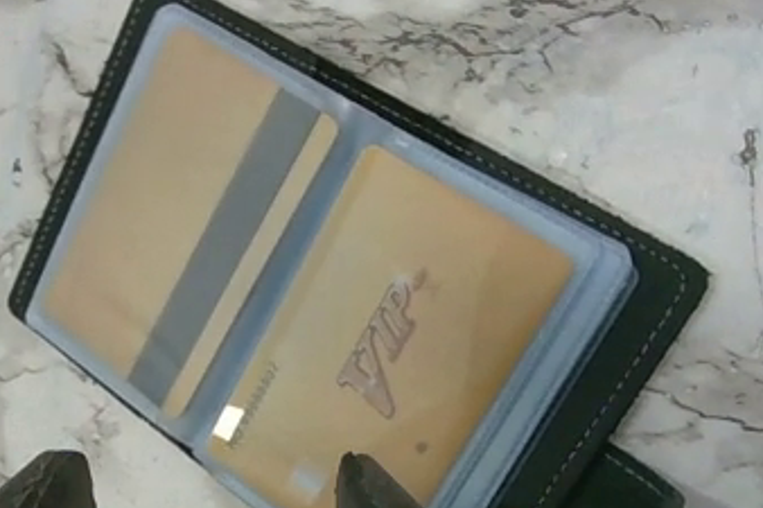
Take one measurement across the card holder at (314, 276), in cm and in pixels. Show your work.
True size ≈ 17.6 cm
Opposite edges: (64, 170), (680, 502)
Apparent size = √((680 − 64)² + (502 − 170)²) = 700 px
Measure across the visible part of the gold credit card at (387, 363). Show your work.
True size ≈ 5.4 cm
Opposite edges: (282, 301), (481, 420)
Apparent size = √((481 − 282)² + (420 − 301)²) = 232 px
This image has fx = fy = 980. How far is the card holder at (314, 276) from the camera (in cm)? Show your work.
Distance = focal length × true size ÷ apparent size = 980 × 17.6 ÷ 700 = 24.6 cm
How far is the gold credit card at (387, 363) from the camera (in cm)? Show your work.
Distance = focal length × true size ÷ apparent size = 980 × 5.4 ÷ 232 = 22.8 cm
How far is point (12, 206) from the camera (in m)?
0.29
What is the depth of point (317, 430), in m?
0.23
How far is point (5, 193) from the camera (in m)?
0.29
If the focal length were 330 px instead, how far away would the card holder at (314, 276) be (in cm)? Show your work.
Distance = focal length × true size ÷ apparent size = 330 × 17.6 ÷ 700 = 8.3 cm
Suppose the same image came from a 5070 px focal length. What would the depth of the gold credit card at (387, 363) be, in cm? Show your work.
Distance = focal length × true size ÷ apparent size = 5070 × 5.4 ÷ 232 = 118.0 cm
